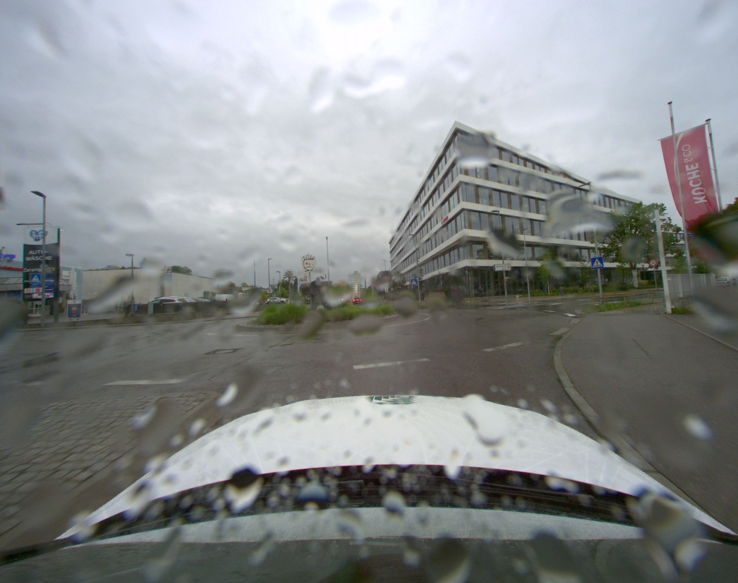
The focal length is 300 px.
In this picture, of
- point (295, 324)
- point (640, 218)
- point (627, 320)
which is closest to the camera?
point (627, 320)

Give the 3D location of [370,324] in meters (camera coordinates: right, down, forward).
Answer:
(0.09, 1.47, 13.77)

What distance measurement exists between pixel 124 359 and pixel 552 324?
13.0 meters

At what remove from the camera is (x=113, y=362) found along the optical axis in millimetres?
7956

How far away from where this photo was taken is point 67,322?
67.9ft

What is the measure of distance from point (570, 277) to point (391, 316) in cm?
1264

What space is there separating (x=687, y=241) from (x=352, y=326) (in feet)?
44.7

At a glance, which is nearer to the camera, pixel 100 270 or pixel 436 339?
pixel 436 339

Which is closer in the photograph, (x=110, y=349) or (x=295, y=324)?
(x=295, y=324)

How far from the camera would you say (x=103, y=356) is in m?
46.6

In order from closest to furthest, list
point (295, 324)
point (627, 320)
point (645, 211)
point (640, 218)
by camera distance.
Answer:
point (627, 320) < point (295, 324) < point (645, 211) < point (640, 218)

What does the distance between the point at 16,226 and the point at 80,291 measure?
50.9 m

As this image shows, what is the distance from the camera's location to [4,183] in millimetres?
2747

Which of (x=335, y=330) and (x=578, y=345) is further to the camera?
(x=335, y=330)

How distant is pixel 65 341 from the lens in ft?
46.4

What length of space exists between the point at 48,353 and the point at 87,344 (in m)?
2.22

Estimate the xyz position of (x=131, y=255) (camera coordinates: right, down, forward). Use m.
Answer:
(-19.27, -2.99, 25.63)

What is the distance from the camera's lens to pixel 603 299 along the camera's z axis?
53.9ft

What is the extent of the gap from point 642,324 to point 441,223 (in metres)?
49.2

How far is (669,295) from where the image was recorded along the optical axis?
414 inches

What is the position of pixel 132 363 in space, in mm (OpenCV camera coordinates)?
(-5690, 1692, 7695)

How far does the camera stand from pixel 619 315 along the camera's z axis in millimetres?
11340

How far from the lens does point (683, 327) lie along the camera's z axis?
7116 millimetres
